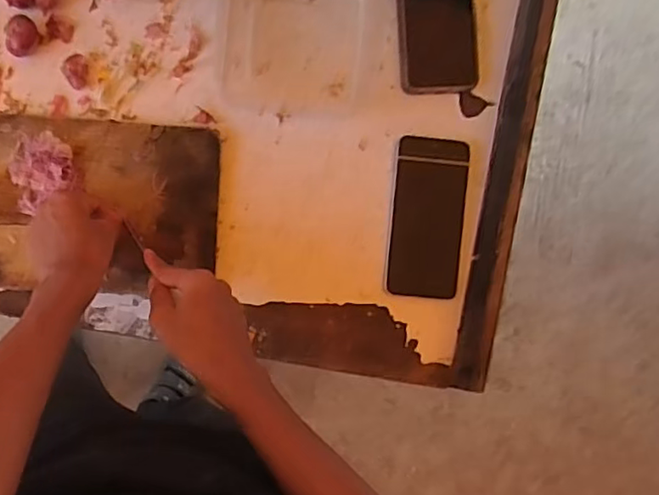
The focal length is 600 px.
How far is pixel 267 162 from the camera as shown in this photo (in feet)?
2.095

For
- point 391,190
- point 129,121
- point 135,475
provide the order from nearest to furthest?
1. point 135,475
2. point 129,121
3. point 391,190

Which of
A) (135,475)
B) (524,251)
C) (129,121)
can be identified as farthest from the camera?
(524,251)

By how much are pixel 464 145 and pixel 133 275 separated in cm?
36.4

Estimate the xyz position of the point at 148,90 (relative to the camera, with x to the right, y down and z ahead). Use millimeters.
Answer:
(-185, -155, 610)

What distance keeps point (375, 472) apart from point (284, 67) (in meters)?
1.065

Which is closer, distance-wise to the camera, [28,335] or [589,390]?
[28,335]

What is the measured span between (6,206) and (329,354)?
1.172 ft

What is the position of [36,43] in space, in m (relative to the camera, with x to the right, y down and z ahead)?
(-0.290, -0.199, 0.583)

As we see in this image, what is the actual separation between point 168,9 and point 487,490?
132.9cm

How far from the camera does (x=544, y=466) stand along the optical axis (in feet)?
5.011

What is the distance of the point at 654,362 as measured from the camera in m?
1.609

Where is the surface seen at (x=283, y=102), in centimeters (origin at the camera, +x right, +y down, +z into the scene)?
(-5.3, -14.4, 64.8)

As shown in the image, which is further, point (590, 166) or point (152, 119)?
point (590, 166)

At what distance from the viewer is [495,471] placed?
151.7cm

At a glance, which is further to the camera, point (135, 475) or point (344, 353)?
point (344, 353)

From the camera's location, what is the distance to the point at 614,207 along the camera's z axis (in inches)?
65.01

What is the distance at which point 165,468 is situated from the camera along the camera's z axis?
36.8 centimetres

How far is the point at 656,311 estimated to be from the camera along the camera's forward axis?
1.685m

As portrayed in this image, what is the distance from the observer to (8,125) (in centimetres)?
56.0

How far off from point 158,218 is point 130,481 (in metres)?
0.302

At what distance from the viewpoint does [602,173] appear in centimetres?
165.2

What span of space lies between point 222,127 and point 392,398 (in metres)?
0.977
